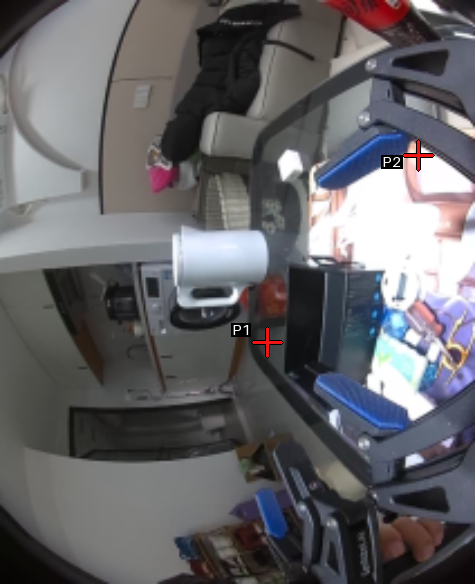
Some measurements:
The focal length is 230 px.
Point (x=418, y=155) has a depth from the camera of 0.165 meters.
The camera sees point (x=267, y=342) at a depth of 0.580 meters.
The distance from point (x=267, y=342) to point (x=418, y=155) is 0.532 meters.
